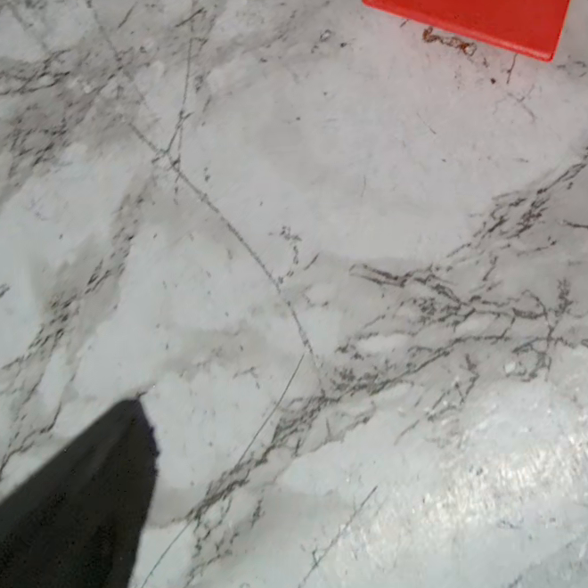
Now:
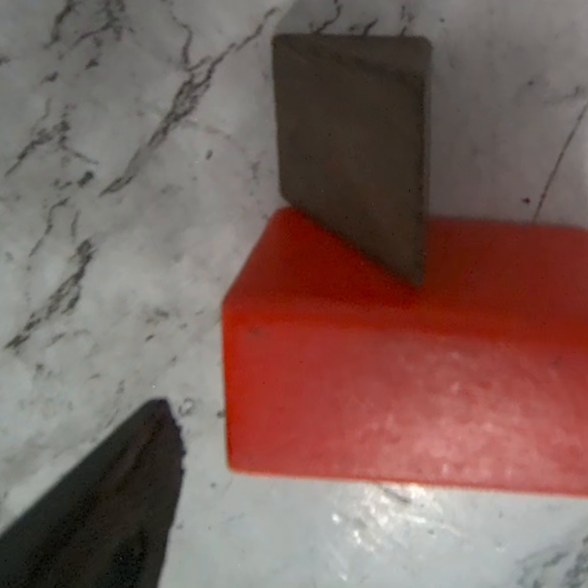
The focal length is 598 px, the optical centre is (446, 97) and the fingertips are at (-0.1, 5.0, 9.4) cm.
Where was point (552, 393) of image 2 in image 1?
out of view
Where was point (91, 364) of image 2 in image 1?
out of view
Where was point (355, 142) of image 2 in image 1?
out of view
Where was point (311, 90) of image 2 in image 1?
out of view
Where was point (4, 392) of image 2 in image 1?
[231, 3]
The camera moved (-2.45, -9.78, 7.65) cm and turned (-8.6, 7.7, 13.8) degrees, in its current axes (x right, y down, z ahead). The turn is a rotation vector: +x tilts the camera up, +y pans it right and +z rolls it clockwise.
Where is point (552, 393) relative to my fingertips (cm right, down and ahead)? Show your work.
In image 1: out of view, so can't triangulate
Depth by eye ≈ 8.9 cm
Right of the camera ≈ 1.6 cm
Down from the camera ≈ 4.2 cm
From the fingertips = (right, down, depth) - fingertips = (1.6, 4.2, 8.9) - (-0.1, 5.0, 9.4) = (1.7, -0.8, -0.5) cm
Would closing now pinch that exact spot? maybe
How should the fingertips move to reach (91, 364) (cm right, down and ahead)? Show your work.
In image 1: out of view, so can't triangulate
Depth by eye ≈ 12.2 cm
Right of the camera ≈ -7.2 cm
Down from the camera ≈ 5.1 cm
From the fingertips = (right, down, depth) - fingertips = (-7.2, 5.1, 12.2) - (-0.1, 5.0, 9.4) = (-7.1, 0.1, 2.8) cm
Would closing now pinch that exact spot? no
